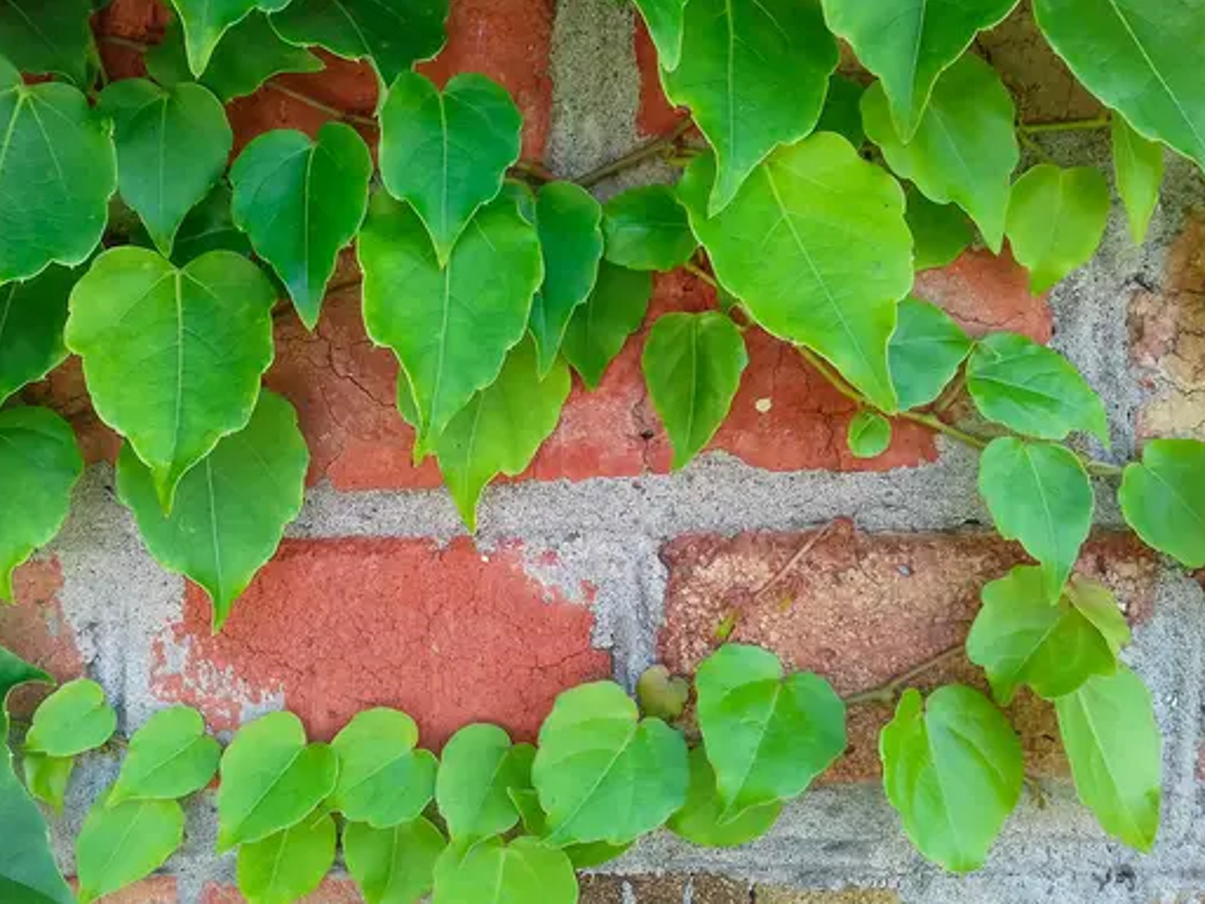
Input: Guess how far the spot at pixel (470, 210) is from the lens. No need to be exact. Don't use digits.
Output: sixteen inches
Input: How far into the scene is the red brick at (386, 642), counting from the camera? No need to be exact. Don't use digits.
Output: eighteen inches
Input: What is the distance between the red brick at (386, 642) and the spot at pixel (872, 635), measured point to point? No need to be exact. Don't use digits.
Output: five inches
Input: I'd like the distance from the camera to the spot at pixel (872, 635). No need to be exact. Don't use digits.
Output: eighteen inches
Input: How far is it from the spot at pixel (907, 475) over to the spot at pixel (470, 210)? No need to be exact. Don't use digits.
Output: five inches
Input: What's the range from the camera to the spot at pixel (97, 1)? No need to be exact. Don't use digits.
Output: eighteen inches
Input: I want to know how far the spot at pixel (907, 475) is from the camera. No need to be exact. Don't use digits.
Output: eighteen inches
